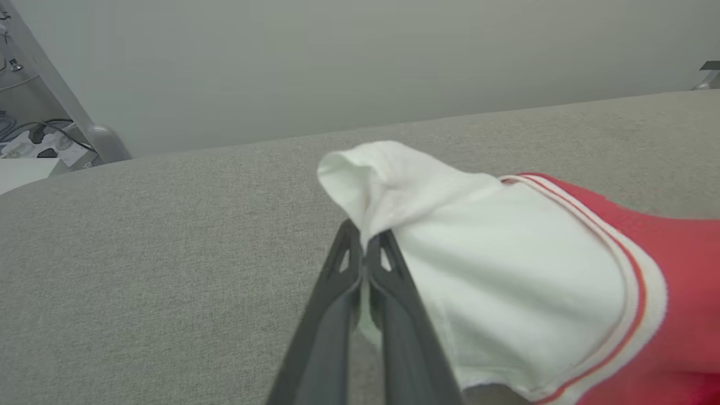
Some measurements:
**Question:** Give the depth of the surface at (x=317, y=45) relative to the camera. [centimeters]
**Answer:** about 48.9 centimeters

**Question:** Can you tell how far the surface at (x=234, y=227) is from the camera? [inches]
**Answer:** about 10.6 inches

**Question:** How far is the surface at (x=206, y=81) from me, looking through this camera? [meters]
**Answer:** about 0.502 meters

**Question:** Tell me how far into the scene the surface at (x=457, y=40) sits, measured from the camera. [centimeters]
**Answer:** about 52.0 centimeters

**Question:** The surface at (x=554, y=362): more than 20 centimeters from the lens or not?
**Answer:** no

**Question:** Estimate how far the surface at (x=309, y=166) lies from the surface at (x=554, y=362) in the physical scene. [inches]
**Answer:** about 9.9 inches

